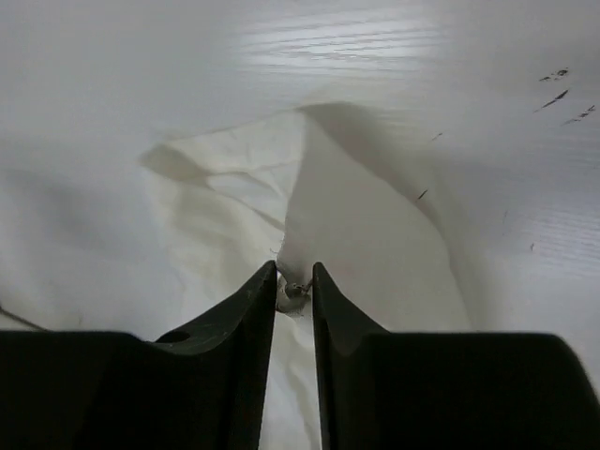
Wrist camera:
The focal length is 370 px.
I need the actual distance from the point at (231, 330) to the point at (35, 60), not the on-screen one. Report lengths in m. Answer: 0.393 m
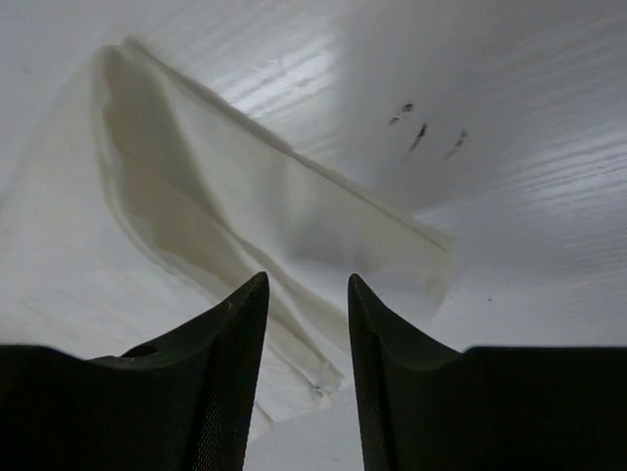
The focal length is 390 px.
I need the actual distance from the point at (434, 200) to the point at (357, 297), not the on-screen one. Report lengths in m. Answer: 0.056 m
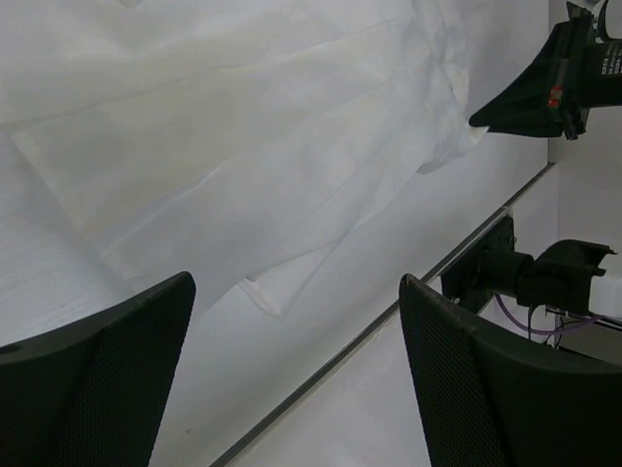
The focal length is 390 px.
I need the actual distance from the point at (517, 284) to the point at (467, 404), not the on-screen one. Report lengths in m. Answer: 0.468 m
